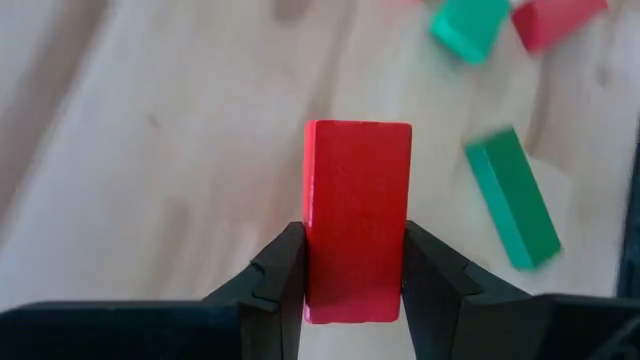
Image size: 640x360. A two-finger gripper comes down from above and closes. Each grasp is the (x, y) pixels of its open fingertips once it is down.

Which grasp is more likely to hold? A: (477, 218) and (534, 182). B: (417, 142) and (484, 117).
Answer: A

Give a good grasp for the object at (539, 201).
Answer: [[469, 235], [539, 167]]

